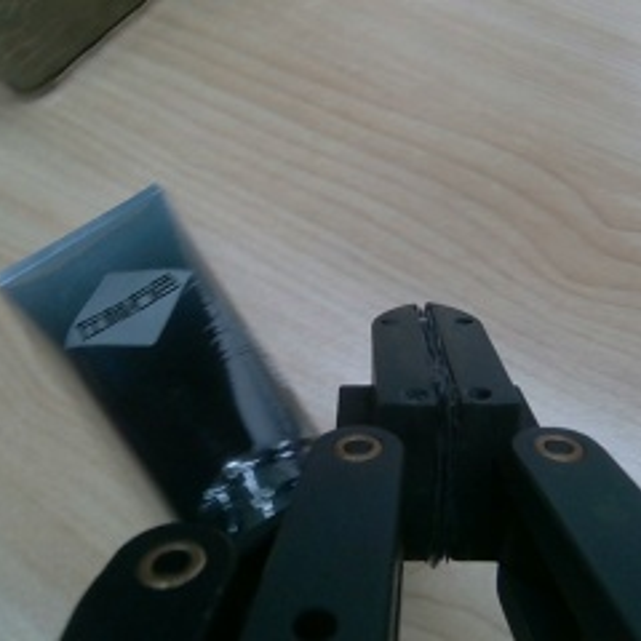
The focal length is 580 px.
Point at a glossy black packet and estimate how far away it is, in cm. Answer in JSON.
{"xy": [217, 407], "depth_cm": 16.4}
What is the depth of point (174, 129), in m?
0.221
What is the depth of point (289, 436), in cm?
16.0
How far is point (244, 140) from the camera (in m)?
0.217
